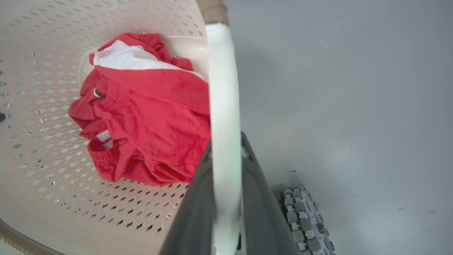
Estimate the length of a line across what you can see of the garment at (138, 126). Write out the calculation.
Real span ~ 21.2 cm
Opposite edges: (138, 181), (140, 34)
Span in pixels = sqrt((140 - 138)**2 + (181 - 34)**2) = 147 px
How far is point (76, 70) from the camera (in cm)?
28.3
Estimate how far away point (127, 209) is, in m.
0.22
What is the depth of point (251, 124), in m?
0.28
